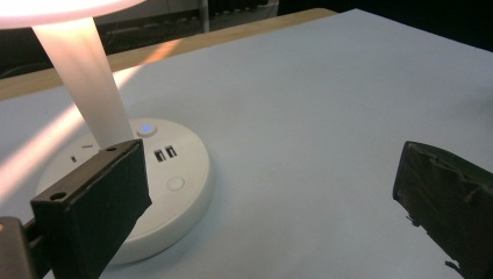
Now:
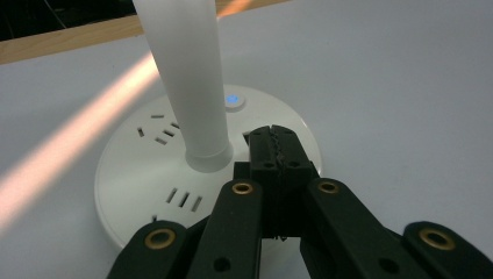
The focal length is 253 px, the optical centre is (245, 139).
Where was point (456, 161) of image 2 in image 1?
[313, 156]
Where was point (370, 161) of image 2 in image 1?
[255, 163]
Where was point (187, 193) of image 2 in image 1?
hidden
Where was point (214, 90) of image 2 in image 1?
[120, 122]
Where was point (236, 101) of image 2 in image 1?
[149, 129]
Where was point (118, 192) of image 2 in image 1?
hidden
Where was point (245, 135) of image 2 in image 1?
[156, 153]
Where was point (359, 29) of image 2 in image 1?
[256, 68]
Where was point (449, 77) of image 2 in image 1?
[315, 100]
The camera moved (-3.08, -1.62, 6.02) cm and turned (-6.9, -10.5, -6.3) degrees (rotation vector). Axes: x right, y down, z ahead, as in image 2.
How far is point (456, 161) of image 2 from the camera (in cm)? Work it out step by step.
Match in image 1: (313, 156)
Lens distortion: small
Without the rotation = (313, 156) rotated by (6.9, 10.5, 6.3) degrees = (365, 136)
Disparity in x = 365 - 456 = -91 px
Pixels from centre = 365 - 245 = 120 px
Depth = (focal length * move right - pixels from centre * move ahead) / disparity = (253 * (-3.08) - 120 * 6.02) / (-91) = (-779.24 - 722.4) / (-91) = -1501.64 / (-91) = 16.5 cm
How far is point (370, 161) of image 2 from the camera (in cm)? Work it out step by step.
Match in image 1: (255, 163)
Lens distortion: small
Without the rotation = (255, 163) rotated by (6.9, 10.5, 6.3) degrees = (301, 136)
Disparity in x = 301 - 370 = -69 px
Pixels from centre = 301 - 245 = 56 px
Depth = (focal length * move right - pixels from centre * move ahead) / disparity = (253 * (-3.08) - 56 * 6.02) / (-69) = (-779.24 - 337.12) / (-69) = -1116.36 / (-69) = 16.2 cm
